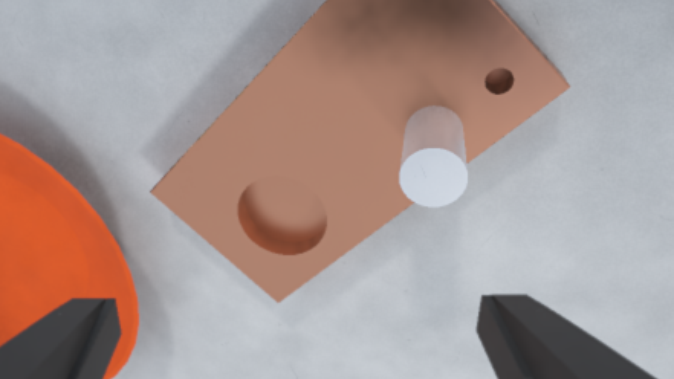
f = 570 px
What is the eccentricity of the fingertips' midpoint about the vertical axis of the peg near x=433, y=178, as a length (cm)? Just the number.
3
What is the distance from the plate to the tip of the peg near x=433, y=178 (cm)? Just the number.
4
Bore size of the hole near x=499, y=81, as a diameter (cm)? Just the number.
1
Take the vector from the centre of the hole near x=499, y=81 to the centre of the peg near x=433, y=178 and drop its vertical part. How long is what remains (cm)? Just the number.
3
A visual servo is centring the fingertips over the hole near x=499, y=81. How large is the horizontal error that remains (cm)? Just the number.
5
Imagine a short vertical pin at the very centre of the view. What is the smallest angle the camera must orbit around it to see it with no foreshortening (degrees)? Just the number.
60
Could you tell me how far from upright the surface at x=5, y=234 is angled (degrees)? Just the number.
90
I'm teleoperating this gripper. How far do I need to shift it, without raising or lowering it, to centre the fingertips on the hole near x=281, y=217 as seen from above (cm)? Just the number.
6
